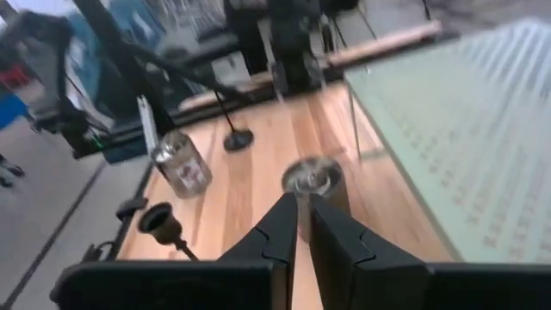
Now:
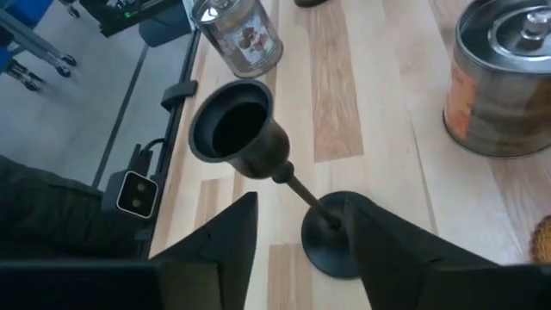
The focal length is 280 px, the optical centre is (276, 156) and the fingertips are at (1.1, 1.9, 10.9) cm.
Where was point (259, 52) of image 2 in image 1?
[193, 181]
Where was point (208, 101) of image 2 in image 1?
[148, 210]
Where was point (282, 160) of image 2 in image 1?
[177, 236]
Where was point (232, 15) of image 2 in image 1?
[177, 158]
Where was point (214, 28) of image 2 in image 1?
[164, 165]
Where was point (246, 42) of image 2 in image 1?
[185, 174]
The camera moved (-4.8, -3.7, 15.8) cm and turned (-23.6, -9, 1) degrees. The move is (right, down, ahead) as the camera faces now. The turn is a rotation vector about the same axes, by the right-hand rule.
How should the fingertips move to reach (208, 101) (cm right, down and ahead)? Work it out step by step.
In image 1: (148, 210)
Lens distortion: small, but the shift is too small to rely on once the turn is undone
Depth ≈ 10.2 cm
Right of the camera = (x - centre x) · depth / focal length = (208 - 276) · 10.2 / 280 = -2.5 cm
Down from the camera = (y - centre y) · depth / focal length = (101 - 156) · 10.2 / 280 = -2.0 cm
Offset = (right, down, depth) - fingertips = (-2.5, -2.0, 10.2) - (1.1, 1.9, 10.9) = (-3.6, -3.9, -0.7) cm
Would the fingertips close on that exact spot? no
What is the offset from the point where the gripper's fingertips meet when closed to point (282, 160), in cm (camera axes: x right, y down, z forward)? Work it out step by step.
In image 1: (177, 236)
Lens distortion: small
Corrected for the turn = (177, 236) rotated by (23.6, 9, -1) degrees = (227, 119)
Parallax in x = 227 - 282 = -55 px
Pixels from centre = 227 - 276 = -49 px
Depth = (focal length · move right - pixels from centre · move ahead) / parallax = (280 · (-4.8) - (-49) · 15.8) / (-55) = (-1344 - (-774.2)) / (-55) = -569.8 / (-55) = 10.4 cm
Right of the camera = (x - centre x) · depth / focal length = (282 - 276) · 10.4 / 280 = 0.2 cm
Down from the camera = (y - centre y) · depth / focal length = (160 - 156) · 10.4 / 280 = 0.1 cm
Offset = (right, down, depth) - fingertips = (0.2, 0.1, 10.4) - (1.1, 1.9, 10.9) = (-0.9, -1.8, -0.5) cm
Would the fingertips close on that exact spot? no
